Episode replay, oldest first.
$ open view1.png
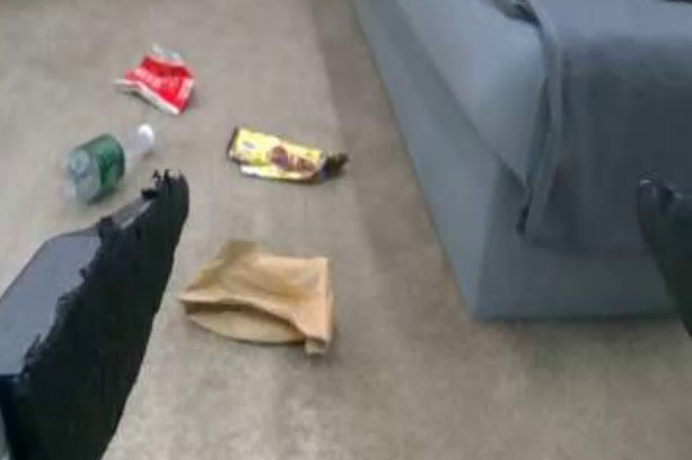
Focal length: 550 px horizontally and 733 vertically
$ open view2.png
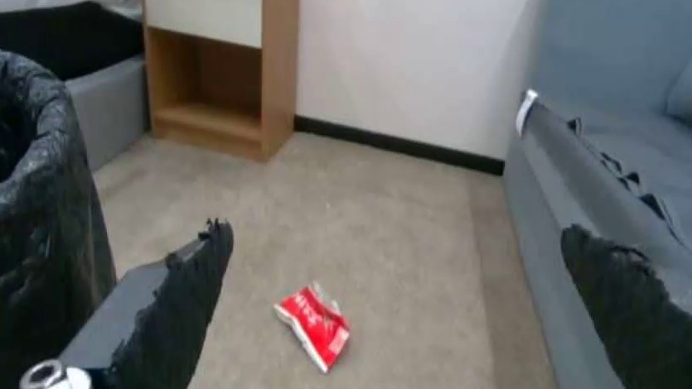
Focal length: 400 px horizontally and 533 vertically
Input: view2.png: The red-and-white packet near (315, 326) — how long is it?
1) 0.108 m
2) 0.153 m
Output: 2
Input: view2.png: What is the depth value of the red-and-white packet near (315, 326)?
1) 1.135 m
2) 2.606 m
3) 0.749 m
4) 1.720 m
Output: 3
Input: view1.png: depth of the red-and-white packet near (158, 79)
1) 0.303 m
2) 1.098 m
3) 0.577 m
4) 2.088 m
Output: 2
